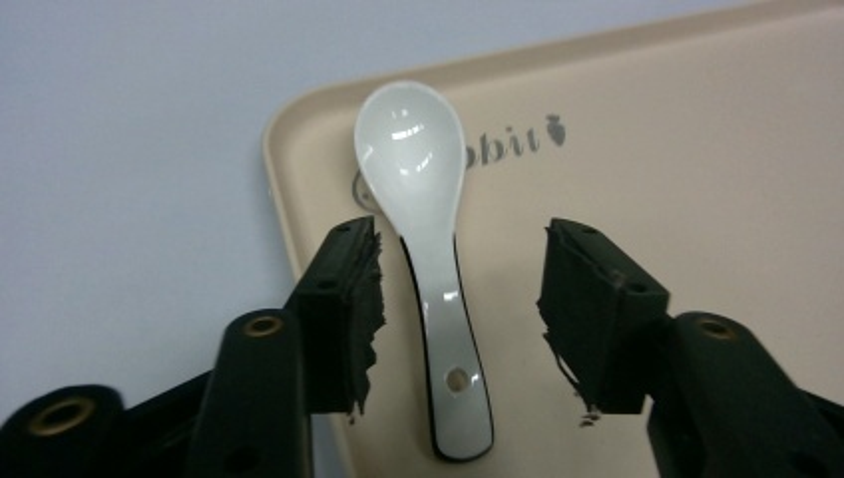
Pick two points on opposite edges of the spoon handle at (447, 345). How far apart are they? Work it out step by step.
True span ~ 1.6 cm
Edge pixels: (426, 349), (475, 342)
Span in pixels = sqrt((475 - 426)**2 + (349 - 342)**2) = 49 px
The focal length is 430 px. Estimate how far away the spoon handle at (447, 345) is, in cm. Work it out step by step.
Depth = focal length * true span / span in pixels = 430 * 1.6 / 49 = 14.0 cm
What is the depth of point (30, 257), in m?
0.15
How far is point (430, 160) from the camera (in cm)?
17.0
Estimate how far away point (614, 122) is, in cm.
20.0
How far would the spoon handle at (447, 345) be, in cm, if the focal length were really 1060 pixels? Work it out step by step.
Depth = focal length * true span / span in pixels = 1060 * 1.6 / 49 = 34.6 cm
